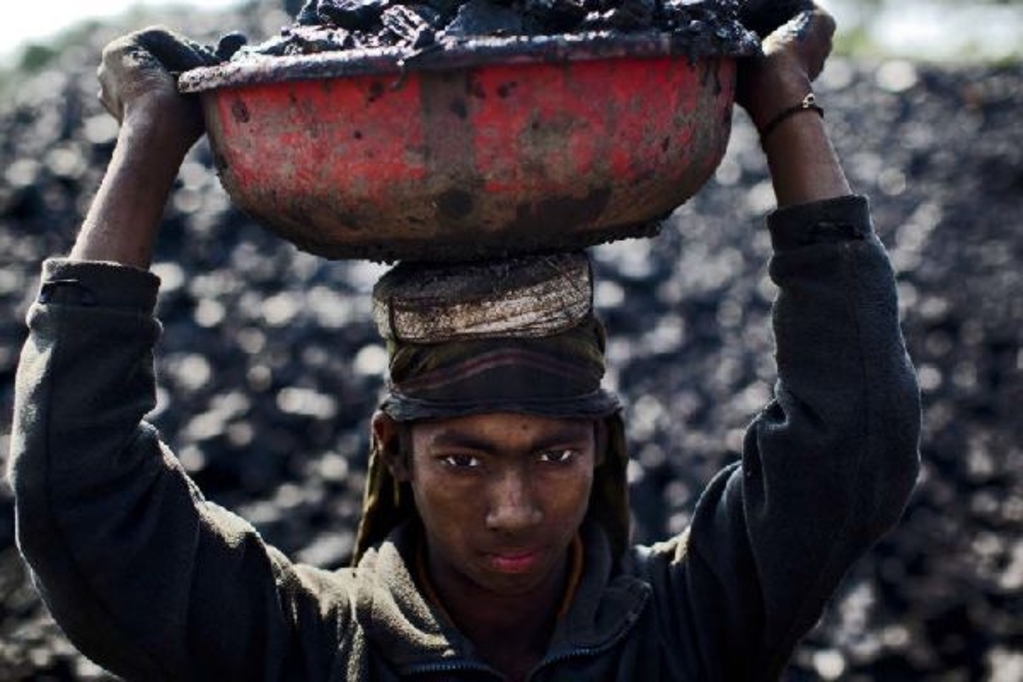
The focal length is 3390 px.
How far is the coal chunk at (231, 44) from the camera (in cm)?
223.6
